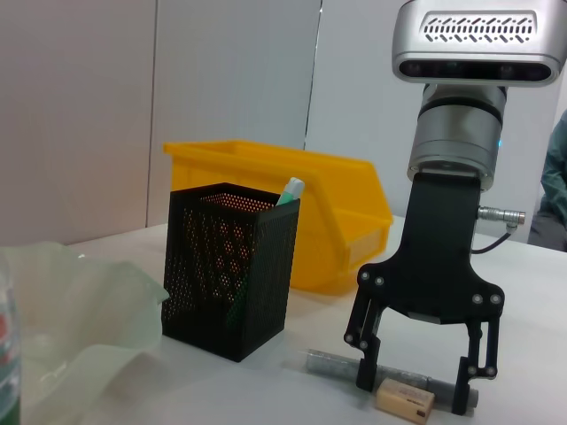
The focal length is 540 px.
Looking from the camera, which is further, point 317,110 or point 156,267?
point 317,110

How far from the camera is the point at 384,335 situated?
45.2cm

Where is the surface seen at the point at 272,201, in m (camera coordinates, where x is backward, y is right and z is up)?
(-0.425, -0.004, 0.011)

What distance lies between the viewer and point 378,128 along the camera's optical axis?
948mm

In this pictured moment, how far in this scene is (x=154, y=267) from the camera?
55.1 centimetres

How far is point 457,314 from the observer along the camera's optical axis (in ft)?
1.07

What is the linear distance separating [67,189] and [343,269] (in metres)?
0.30

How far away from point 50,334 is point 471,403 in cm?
28.5

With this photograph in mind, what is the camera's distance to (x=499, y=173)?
87.7 cm

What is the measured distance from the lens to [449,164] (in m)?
0.34

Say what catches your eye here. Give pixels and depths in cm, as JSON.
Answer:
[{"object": "eraser", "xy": [405, 401], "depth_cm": 33.2}, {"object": "pen holder", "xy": [231, 266], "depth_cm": 37.0}]

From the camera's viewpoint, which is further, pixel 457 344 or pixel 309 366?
pixel 457 344

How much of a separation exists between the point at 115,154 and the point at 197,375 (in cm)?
34.3

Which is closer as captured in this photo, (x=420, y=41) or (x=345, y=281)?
(x=420, y=41)

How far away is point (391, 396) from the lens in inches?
13.24

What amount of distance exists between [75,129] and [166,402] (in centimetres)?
34.7

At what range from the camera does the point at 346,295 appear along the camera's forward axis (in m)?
0.53

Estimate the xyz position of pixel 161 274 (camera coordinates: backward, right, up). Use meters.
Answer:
(-0.533, -0.114, -0.059)
